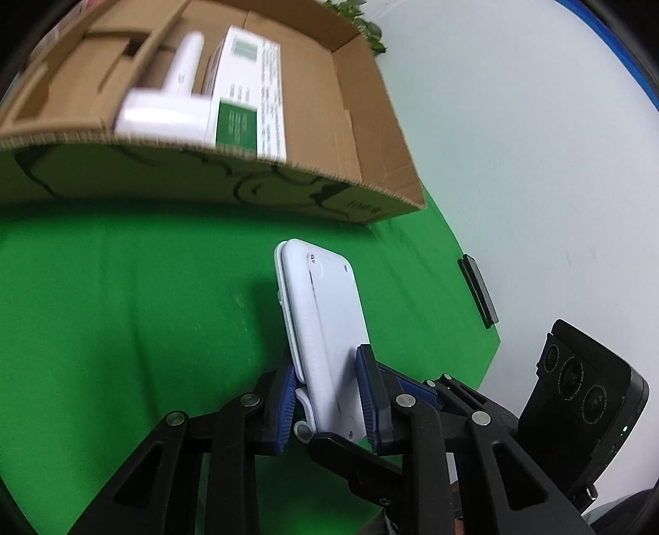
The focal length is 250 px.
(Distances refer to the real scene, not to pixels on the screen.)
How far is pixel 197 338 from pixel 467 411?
0.159 m

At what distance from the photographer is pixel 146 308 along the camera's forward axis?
10.3 cm

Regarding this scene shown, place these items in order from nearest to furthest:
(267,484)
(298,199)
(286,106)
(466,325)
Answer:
1. (267,484)
2. (298,199)
3. (286,106)
4. (466,325)

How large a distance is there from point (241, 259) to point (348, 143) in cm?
20.9

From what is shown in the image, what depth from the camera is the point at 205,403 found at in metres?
0.103

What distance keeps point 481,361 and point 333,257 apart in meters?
0.363

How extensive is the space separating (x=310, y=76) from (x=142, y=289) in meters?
0.314

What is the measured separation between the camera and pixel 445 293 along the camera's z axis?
1.147ft

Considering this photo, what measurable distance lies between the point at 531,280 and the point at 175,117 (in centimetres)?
65.8

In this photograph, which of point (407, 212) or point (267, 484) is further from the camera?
point (407, 212)

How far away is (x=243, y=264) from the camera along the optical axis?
5.98 inches

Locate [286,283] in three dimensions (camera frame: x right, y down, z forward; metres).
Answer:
(-0.018, 0.000, 0.109)

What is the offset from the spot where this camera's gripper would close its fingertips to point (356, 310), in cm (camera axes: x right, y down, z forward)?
(1.6, -2.0, 1.3)

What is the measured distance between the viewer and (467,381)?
0.946ft

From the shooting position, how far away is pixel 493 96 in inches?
16.77

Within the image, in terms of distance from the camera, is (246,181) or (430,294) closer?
(246,181)

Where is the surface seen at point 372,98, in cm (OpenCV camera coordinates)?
(5.6, -23.3, 25.4)

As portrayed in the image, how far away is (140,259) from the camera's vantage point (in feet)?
0.357

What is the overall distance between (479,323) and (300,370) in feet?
1.434

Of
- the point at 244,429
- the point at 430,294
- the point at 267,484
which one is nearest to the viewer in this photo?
the point at 244,429

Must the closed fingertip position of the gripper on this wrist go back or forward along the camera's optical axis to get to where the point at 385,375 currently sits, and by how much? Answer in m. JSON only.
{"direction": "back", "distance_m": 0.029}

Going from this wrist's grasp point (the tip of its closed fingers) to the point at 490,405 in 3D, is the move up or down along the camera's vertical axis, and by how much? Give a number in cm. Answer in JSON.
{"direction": "down", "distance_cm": 4.7}

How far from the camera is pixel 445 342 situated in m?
0.287

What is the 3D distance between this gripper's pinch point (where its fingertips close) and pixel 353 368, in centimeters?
1.7

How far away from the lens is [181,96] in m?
0.090

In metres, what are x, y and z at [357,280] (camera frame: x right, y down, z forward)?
(0.026, -0.003, 0.220)

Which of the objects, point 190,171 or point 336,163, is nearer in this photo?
point 190,171
